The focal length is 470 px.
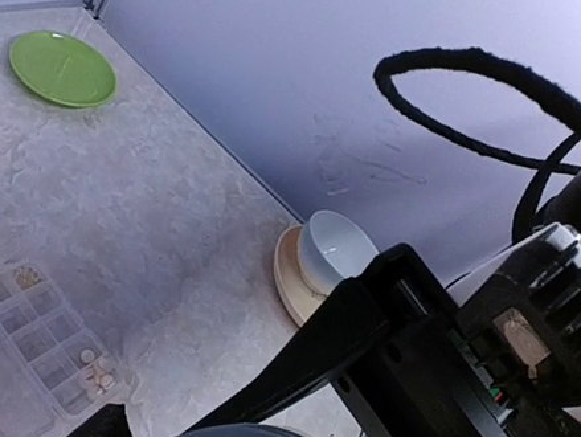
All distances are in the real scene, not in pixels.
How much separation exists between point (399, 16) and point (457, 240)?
34.6cm

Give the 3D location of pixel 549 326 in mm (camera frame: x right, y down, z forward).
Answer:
(46, 20, 73)

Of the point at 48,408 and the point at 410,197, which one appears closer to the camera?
the point at 48,408

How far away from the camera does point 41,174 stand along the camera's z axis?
0.423 meters

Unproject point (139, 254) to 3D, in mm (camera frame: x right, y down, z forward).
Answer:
(-149, 36, 447)

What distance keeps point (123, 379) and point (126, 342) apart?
35 mm

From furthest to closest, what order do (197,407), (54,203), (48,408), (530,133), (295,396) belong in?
(530,133) > (54,203) > (197,407) > (48,408) > (295,396)

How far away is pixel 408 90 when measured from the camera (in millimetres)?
626

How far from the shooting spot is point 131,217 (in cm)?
47.1

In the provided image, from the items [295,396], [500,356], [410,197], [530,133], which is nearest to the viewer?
[500,356]

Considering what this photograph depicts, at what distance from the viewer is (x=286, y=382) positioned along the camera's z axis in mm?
137

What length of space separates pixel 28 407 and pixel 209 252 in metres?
0.271

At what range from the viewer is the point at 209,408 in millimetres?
384

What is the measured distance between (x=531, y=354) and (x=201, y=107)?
72.7 cm

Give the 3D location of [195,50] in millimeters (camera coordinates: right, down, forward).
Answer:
(-158, -270, 719)

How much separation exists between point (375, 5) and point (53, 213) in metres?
0.487

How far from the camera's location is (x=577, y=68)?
1.729ft

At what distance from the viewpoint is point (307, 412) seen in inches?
17.64

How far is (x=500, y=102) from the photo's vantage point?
58.5cm

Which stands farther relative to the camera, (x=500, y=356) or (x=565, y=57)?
(x=565, y=57)

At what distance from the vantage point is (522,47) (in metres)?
0.546

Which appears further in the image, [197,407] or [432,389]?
[197,407]

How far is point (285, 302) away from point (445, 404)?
0.389 metres
